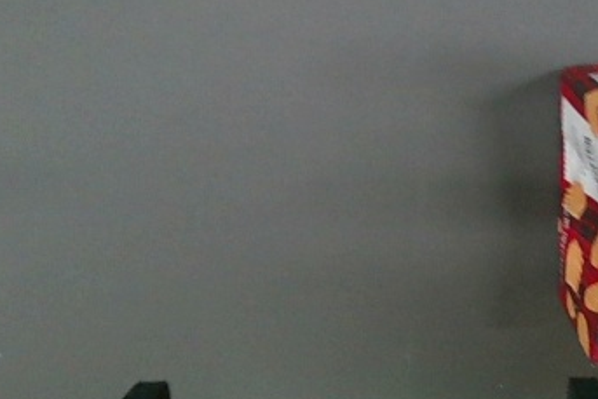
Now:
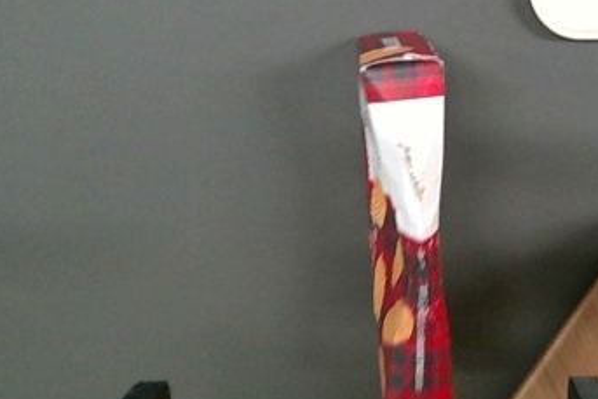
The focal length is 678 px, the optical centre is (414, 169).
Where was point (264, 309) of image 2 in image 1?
[470, 281]
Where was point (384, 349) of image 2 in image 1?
[587, 313]
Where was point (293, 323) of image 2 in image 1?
[493, 291]
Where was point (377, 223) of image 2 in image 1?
[571, 215]
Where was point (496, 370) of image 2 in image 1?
out of view
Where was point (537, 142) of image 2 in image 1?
out of view
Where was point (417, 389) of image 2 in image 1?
out of view
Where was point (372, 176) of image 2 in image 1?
[569, 178]
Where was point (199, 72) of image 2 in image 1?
[433, 99]
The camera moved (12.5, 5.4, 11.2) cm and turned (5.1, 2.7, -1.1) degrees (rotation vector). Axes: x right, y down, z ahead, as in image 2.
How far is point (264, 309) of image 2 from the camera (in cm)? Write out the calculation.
Match in image 1: (470, 281)
Lens distortion: small
Without the rotation = (470, 281) rotated by (-5.1, -2.7, 1.1) degrees = (436, 344)
Shift in x = 436 - 264 = 172 px
Pixels from centre = 436 - 414 = 22 px
Depth = (focal length * move right - pixels from centre * move ahead) / shift = (678 * 12.5 - 22 * 11.2) / 172 = (8475 - 246.4) / 172 = 8228.6 / 172 = 47.8 cm
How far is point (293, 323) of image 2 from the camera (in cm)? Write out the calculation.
Match in image 1: (493, 291)
Lens distortion: small
Without the rotation = (493, 291) rotated by (-5.1, -2.7, 1.1) degrees = (459, 355)
Shift in x = 459 - 293 = 166 px
Pixels from centre = 459 - 414 = 45 px
Depth = (focal length * move right - pixels from centre * move ahead) / shift = (678 * 12.5 - 45 * 11.2) / 166 = (8475 - 504) / 166 = 7971 / 166 = 48.0 cm
